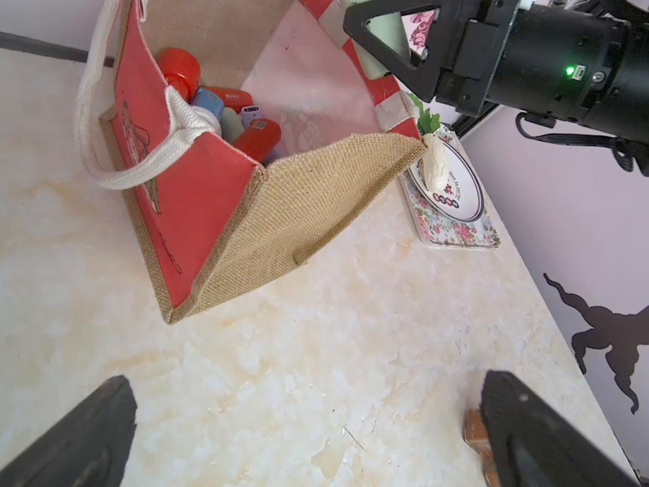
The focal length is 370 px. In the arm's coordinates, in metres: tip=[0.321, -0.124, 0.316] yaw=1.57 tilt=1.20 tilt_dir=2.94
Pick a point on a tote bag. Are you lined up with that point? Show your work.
Tote bag: pixel (305, 196)
Going straight down, the gripper lands at: (141, 475)
Gap right in the image ~ 0.053 m
Gap up in the image ~ 0.156 m
Image right, in the arm's axes = (cos(yaw), sin(yaw)) = (cos(1.57), sin(1.57)) = (0.001, 1.000)
Image up, in the arm's axes = (-sin(yaw), cos(yaw)) = (-1.000, 0.001)
Move = gap right * image right + gap up * image up = 0.053 * (0.001, 1.000) + 0.156 * (-1.000, 0.001) = (-0.156, 0.053) m
New position = tip + move = (0.321, -0.124) + (-0.156, 0.053) = (0.165, -0.071) m
Distance to move = sqrt((-0.156)**2 + 0.053**2) = 0.165 m
Lined up (within 0.02 m)? 0.165 >= 0.02, so no
